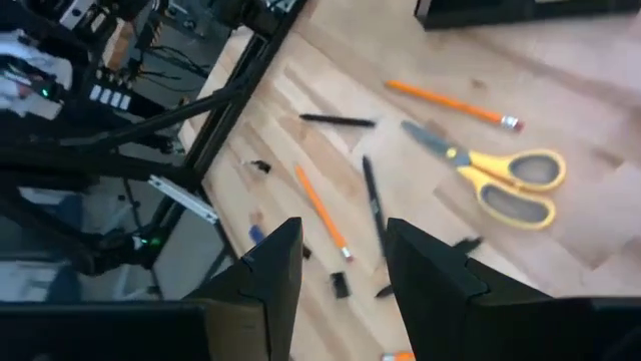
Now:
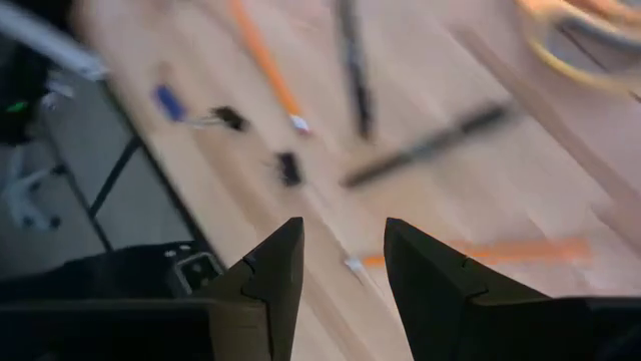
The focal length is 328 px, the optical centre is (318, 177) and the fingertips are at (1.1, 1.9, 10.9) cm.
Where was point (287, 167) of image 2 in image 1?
[337, 282]
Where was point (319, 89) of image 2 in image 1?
[357, 230]
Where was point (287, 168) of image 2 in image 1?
[338, 283]
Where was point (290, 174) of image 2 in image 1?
[340, 288]
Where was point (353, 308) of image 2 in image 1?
out of view
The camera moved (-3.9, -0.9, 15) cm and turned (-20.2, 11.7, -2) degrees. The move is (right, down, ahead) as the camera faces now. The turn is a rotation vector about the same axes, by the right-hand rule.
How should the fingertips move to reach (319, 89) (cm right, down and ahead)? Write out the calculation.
Match in image 1: (357, 230)
Lens distortion: small
Without the rotation = (357, 230) rotated by (20.2, -11.7, 2) degrees = (289, 113)
Shift in x = 289 - 319 = -30 px
Pixels from centre = 289 - 318 = -29 px
Depth = (focal length * move right - pixels from centre * move ahead) / shift = (328 * (-3.9) - (-29) * 15) / (-30) = (-1279.2 - (-435)) / (-30) = -844.2 / (-30) = 28.1 cm
Right of the camera = (x - centre x) * depth / focal length = (319 - 318) * 28.1 / 328 = 0.1 cm
Down from the camera = (y - centre y) * depth / focal length = (89 - 177) * 28.1 / 328 = -7.5 cm
From the fingertips = (right, down, depth) - fingertips = (0.1, -7.5, 28.1) - (1.1, 1.9, 10.9) = (-1.0, -9.4, 17.2) cm
Between the fingers? no
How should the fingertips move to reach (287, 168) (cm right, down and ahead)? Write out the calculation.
Match in image 1: (338, 283)
Lens distortion: small
Without the rotation = (338, 283) rotated by (20.2, -11.7, 2) degrees = (269, 163)
Shift in x = 269 - 287 = -18 px
Pixels from centre = 269 - 318 = -49 px
Depth = (focal length * move right - pixels from centre * move ahead) / shift = (328 * (-3.9) - (-49) * 15) / (-18) = (-1279.2 - (-735)) / (-18) = -544.2 / (-18) = 30.2 cm
Right of the camera = (x - centre x) * depth / focal length = (287 - 318) * 30.2 / 328 = -2.9 cm
Down from the camera = (y - centre y) * depth / focal length = (168 - 177) * 30.2 / 328 = -0.8 cm
From the fingertips = (right, down, depth) - fingertips = (-2.9, -0.8, 30.2) - (1.1, 1.9, 10.9) = (-4.0, -2.7, 19.3) cm
Between the fingers? no
